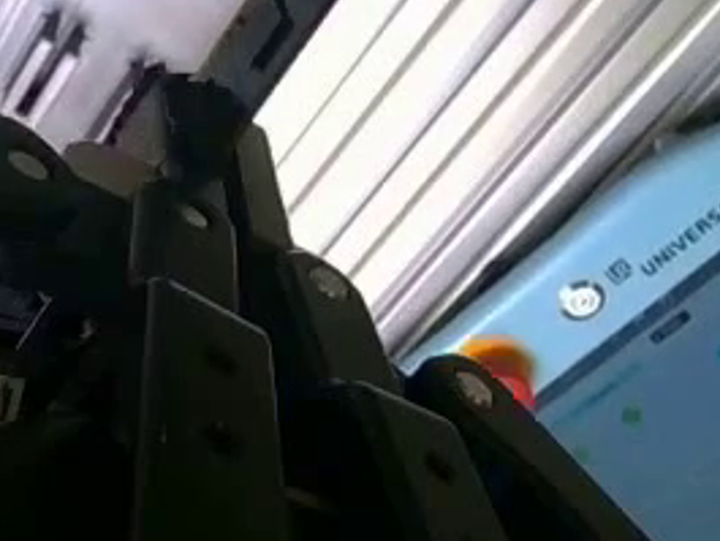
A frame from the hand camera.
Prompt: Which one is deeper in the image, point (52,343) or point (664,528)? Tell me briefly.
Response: When point (664,528) and point (52,343) are compared by camera distance, the farther is point (664,528).

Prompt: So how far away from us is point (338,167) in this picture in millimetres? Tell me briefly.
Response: From the lens, point (338,167) is about 431 mm away.

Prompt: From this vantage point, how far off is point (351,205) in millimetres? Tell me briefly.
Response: In camera coordinates, point (351,205) has a depth of 441 mm.

